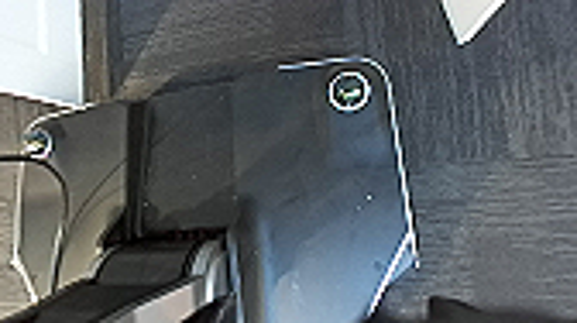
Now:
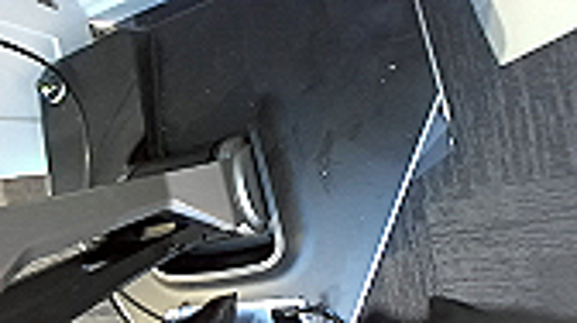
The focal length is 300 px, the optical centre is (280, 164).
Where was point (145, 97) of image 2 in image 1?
[131, 173]
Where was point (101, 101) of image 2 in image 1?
[86, 168]
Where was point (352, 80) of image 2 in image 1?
[330, 201]
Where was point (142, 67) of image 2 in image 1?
[133, 142]
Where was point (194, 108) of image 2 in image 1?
[177, 191]
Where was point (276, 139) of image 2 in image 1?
[253, 243]
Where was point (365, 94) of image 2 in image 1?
[342, 217]
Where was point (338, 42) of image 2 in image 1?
[322, 163]
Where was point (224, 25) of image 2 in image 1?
[219, 116]
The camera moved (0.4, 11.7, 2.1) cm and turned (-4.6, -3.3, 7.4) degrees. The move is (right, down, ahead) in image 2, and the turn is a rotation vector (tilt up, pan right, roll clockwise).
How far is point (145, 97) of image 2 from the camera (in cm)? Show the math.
Same point in image 1: (131, 173)
Lens distortion: small
Without the rotation = (131, 173) rotated by (4.6, 3.3, -7.4) degrees = (153, 167)
Disparity in y = 167 - 97 = 70 px
Pixels from centre = 167 - 164 = 3 px
Depth = (focal length × move down - pixels from centre × move ahead) / disparity = (300 × 11.7 - 3 × 2.1) / 70 = (3510 - 6.3) / 70 = 3503.7 / 70 = 50.1 cm
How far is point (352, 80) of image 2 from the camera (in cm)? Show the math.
Same point in image 1: (330, 201)
Lens distortion: small
Without the rotation = (330, 201) rotated by (4.6, 3.3, -7.4) degrees = (350, 169)
Disparity in y = 169 - 80 = 89 px
Pixels from centre = 169 - 164 = 5 px
Depth = (focal length × move down - pixels from centre × move ahead) / disparity = (300 × 11.7 - 5 × 2.1) / 89 = (3510 - 10.5) / 89 = 3499.5 / 89 = 39.3 cm
